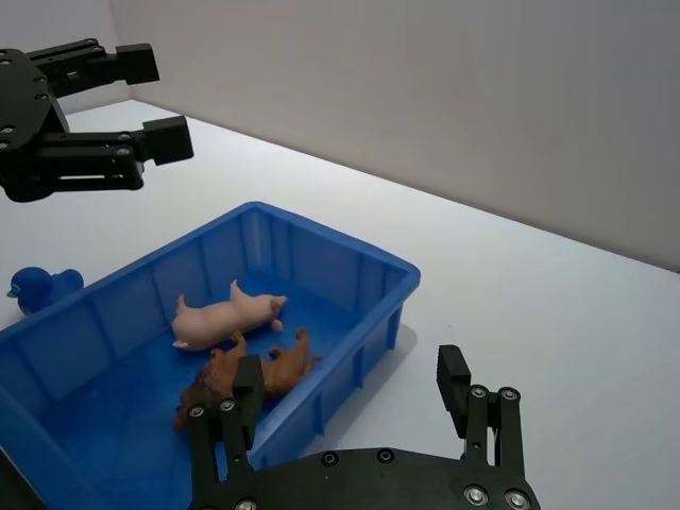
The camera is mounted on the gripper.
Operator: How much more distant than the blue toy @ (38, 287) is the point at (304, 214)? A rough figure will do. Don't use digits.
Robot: Eighteen centimetres.
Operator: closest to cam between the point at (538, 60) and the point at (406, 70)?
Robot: The point at (538, 60).
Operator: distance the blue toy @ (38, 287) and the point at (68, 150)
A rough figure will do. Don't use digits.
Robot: Twenty-three centimetres.
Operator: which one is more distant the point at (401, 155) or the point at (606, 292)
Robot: The point at (401, 155).
